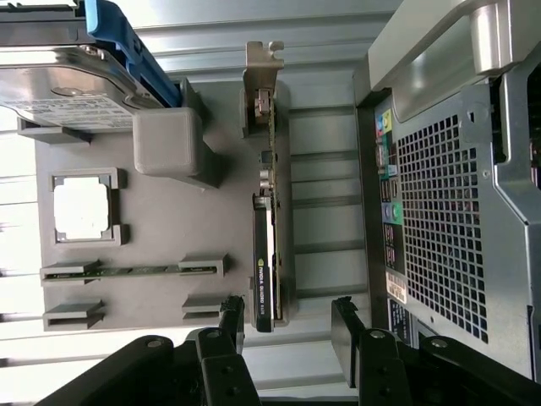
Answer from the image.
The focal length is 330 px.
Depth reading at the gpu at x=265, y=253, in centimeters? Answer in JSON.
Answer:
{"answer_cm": 21.2}
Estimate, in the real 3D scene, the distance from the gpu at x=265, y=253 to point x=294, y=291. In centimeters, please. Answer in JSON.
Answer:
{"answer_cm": 9.3}
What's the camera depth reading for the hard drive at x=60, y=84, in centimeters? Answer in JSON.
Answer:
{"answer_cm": 16.6}
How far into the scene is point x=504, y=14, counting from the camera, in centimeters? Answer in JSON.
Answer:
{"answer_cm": 12.8}
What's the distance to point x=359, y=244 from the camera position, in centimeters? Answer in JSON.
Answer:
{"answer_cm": 29.4}
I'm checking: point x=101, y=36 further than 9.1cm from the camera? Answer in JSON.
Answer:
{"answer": true}
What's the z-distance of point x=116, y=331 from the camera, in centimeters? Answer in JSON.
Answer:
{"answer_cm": 29.6}
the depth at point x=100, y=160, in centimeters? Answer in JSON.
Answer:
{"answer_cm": 28.5}
